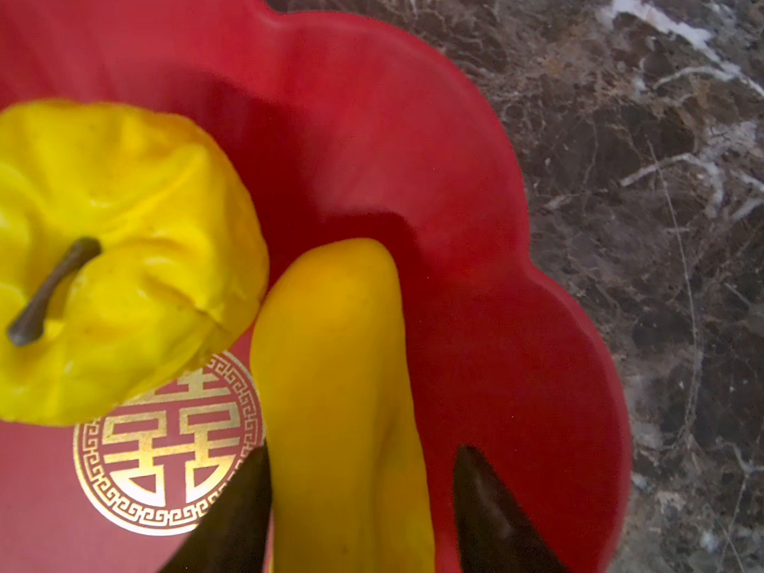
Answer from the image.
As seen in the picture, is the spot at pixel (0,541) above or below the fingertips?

below

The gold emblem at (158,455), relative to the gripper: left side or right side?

left

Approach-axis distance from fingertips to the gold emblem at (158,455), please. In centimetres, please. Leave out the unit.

2.0

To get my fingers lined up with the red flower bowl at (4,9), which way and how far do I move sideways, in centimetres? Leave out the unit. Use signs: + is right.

-8.2

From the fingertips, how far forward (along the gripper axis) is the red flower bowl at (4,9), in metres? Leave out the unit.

0.041

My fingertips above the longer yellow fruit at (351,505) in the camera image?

yes

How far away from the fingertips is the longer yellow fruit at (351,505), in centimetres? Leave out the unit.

1.5

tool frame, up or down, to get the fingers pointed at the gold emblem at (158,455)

down

